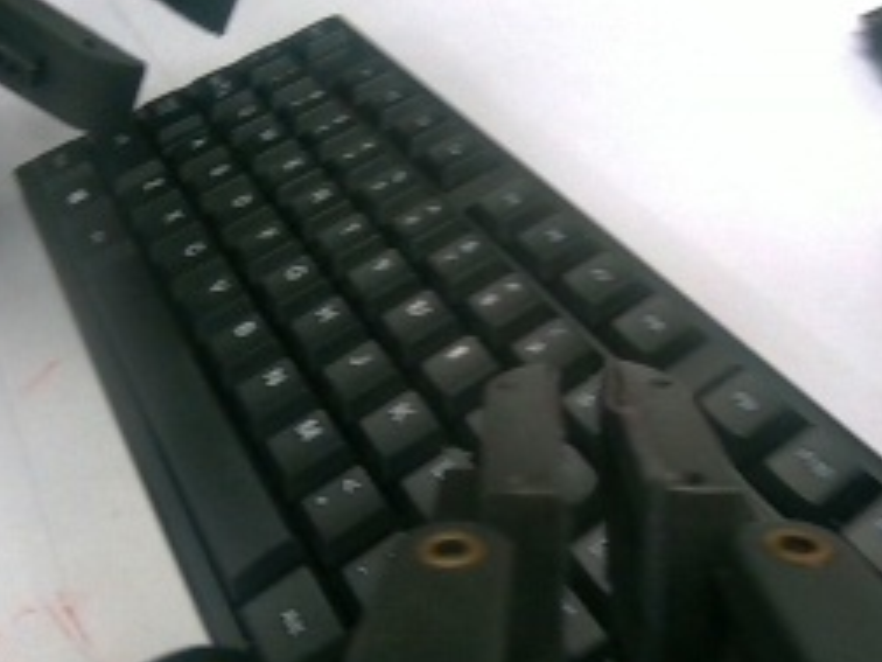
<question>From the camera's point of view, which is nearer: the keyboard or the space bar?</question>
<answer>That would be the space bar.</answer>
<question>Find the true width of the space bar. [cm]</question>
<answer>Roughly 1.6 cm.</answer>
